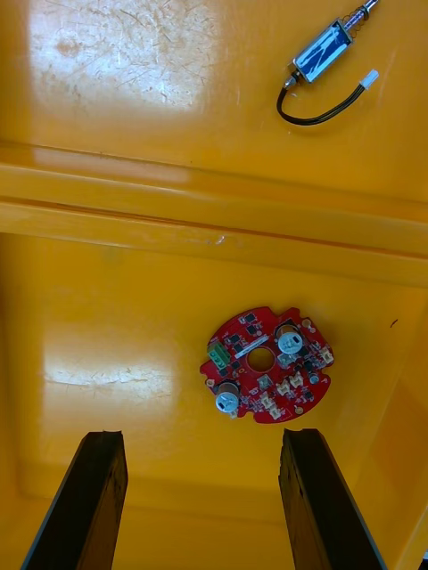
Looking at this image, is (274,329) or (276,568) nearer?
(274,329)

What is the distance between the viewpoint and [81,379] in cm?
27.4

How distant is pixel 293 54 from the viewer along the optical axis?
194 mm

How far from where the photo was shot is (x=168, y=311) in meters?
0.251

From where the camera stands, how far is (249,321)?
0.816ft

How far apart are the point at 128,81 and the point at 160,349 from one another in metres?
0.179

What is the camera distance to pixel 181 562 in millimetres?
297

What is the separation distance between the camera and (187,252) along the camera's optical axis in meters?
0.170

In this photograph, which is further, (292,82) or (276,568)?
(276,568)

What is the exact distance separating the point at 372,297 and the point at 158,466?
22.8cm

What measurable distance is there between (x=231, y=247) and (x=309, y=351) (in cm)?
12.1

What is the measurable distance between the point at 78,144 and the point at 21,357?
0.167 m

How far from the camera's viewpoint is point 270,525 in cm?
32.7

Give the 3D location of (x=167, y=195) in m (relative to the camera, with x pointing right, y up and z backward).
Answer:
(-0.017, 0.037, -0.160)

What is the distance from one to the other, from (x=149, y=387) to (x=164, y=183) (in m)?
0.172

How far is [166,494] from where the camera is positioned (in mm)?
318

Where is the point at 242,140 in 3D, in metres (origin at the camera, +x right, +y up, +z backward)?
(0.023, 0.082, -0.211)

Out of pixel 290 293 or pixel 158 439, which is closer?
pixel 290 293

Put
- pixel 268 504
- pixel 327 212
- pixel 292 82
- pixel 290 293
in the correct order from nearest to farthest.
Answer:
pixel 327 212, pixel 292 82, pixel 290 293, pixel 268 504

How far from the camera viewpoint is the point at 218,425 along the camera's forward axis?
287 mm

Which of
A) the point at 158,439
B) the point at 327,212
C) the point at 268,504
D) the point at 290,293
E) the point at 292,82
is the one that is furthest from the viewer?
the point at 268,504

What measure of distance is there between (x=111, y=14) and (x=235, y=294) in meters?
0.181

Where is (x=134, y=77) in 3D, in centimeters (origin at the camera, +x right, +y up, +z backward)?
(-4.1, 11.4, -20.0)
